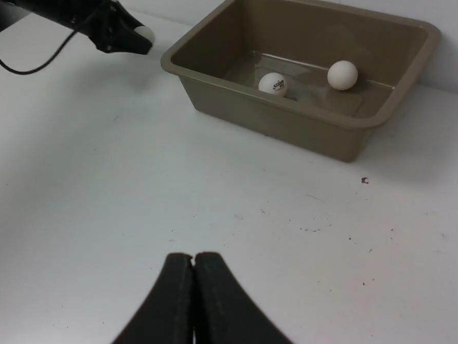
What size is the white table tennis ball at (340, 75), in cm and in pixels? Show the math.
Physical size ≈ 4.0 cm
Opposite edges: (327, 75), (357, 75)
Size in the image = 357 - 327 = 30 px
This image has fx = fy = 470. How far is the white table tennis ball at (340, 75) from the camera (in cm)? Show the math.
Depth = focal length × physical size / size in the image = 470 × 4.0 / 30 = 62.7 cm
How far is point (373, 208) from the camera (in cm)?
52.9
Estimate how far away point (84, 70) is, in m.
0.819
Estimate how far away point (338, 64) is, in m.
0.660
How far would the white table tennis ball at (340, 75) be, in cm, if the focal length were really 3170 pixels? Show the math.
Depth = focal length × physical size / size in the image = 3170 × 4.0 / 30 = 422.7 cm
